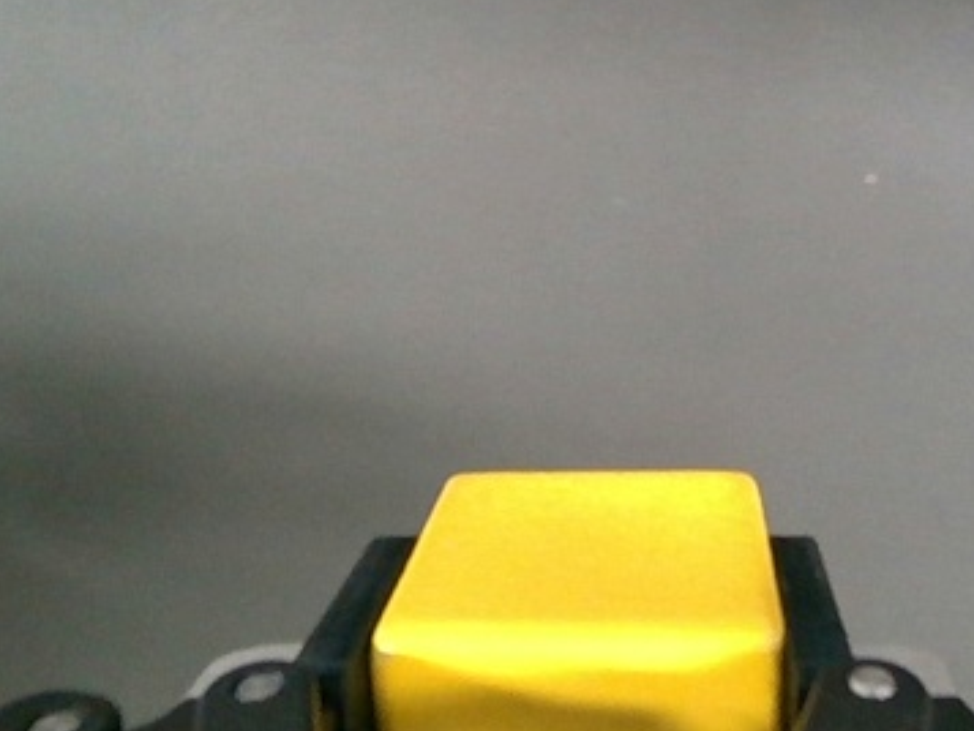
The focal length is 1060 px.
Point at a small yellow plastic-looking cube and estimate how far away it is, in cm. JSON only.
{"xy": [582, 625], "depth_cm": 12.6}
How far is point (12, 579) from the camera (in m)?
0.588
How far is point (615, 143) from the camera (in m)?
0.539
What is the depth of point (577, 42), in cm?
53.6
